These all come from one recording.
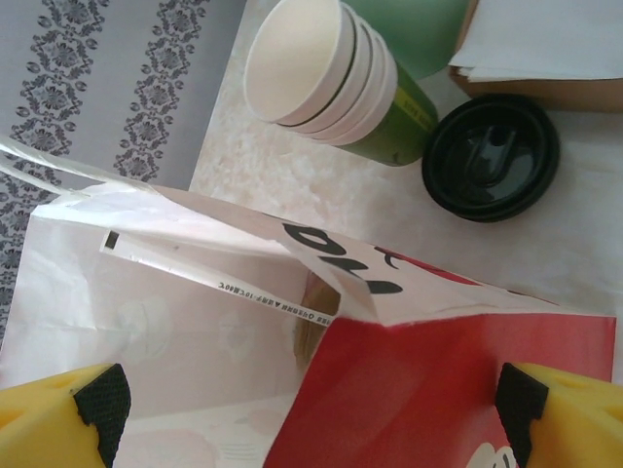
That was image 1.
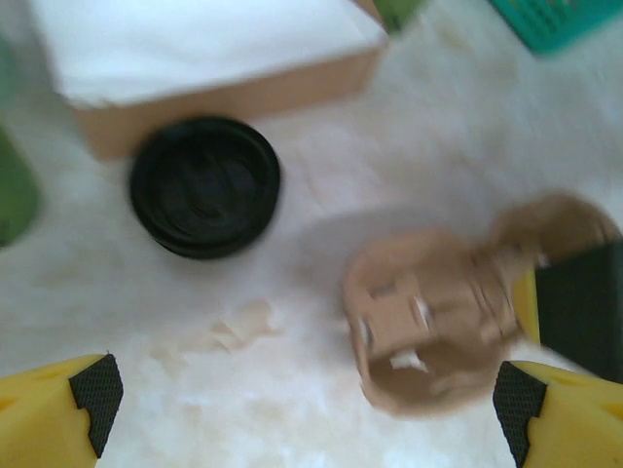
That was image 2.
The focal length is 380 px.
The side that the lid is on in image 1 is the right.
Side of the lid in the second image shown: left.
